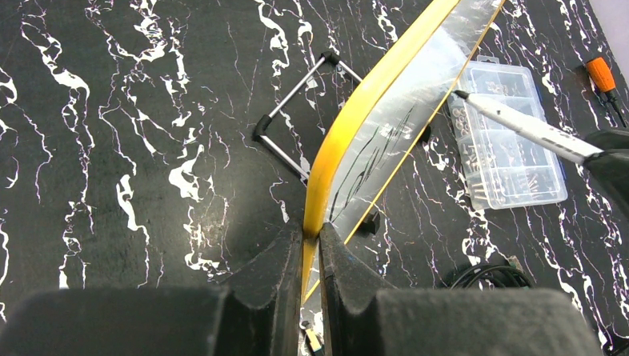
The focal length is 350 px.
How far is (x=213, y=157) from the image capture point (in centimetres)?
35.1

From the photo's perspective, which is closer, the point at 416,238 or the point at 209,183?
the point at 209,183

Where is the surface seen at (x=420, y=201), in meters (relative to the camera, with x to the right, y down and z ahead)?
(0.131, 0.029, 0.427)

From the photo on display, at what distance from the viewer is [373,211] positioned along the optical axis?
39.7cm

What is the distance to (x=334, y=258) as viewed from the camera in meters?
0.097

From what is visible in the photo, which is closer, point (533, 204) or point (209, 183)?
point (209, 183)

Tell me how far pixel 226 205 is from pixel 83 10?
241 millimetres

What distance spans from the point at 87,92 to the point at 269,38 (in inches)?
7.91

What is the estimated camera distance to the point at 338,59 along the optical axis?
1.428ft

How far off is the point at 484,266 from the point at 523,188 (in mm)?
117

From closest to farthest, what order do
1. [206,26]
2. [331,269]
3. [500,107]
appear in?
1. [331,269]
2. [500,107]
3. [206,26]

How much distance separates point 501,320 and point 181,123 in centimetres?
35.8

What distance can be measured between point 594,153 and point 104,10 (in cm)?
42.5

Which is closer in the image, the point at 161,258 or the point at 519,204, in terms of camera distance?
the point at 161,258

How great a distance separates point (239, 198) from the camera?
34.9 cm

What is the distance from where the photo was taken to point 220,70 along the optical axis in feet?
1.242

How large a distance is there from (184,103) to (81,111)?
9.2 cm

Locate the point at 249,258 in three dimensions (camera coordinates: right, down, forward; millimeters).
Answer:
(-64, 79, 336)

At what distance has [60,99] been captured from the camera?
0.315 metres

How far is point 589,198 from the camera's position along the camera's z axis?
546 mm

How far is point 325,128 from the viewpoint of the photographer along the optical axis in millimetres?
406

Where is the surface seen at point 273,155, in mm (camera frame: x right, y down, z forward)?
(-44, -24, 374)

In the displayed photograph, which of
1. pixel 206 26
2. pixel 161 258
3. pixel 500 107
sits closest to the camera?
pixel 500 107
